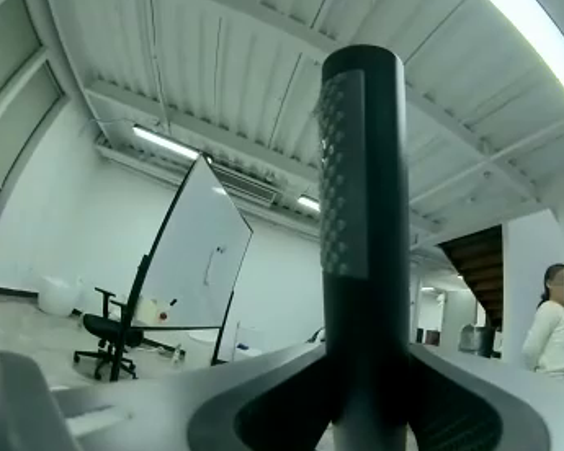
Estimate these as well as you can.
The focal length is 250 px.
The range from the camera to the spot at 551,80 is 880 mm.
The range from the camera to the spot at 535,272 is 1716 mm.
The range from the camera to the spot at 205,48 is 2049 mm.
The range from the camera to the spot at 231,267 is 2077 mm.
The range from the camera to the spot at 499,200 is 2175 mm.
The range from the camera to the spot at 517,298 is 1776 mm.
